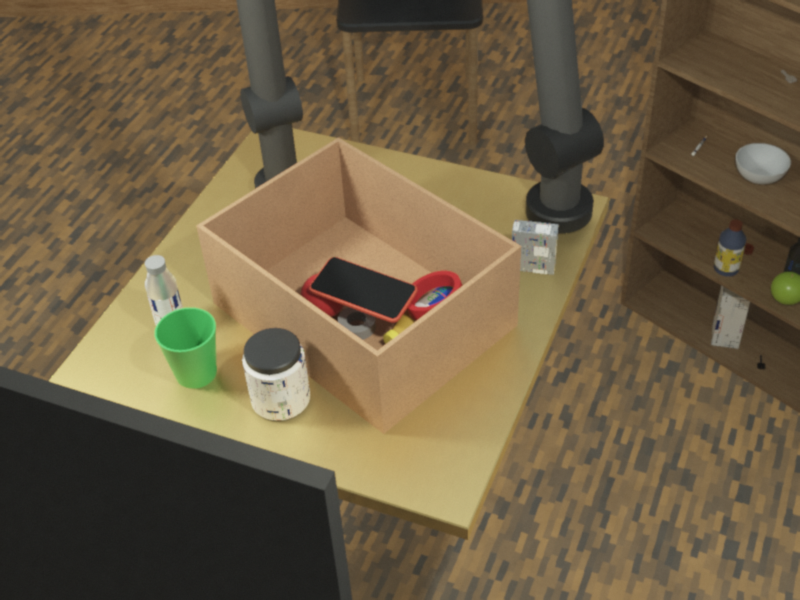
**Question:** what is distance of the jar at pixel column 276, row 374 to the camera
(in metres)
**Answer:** 1.62 metres

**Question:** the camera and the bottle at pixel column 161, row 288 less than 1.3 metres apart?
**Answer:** no

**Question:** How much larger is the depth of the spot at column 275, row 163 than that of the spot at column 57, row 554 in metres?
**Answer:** 0.79 metres

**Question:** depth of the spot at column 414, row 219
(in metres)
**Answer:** 1.84 metres

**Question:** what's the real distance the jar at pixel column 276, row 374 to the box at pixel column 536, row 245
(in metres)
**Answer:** 0.50 metres

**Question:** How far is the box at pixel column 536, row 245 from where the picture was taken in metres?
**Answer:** 1.84 metres

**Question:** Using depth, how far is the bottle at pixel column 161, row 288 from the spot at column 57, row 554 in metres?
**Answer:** 0.62 metres

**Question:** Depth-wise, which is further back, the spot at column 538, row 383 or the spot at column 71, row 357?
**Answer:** the spot at column 538, row 383

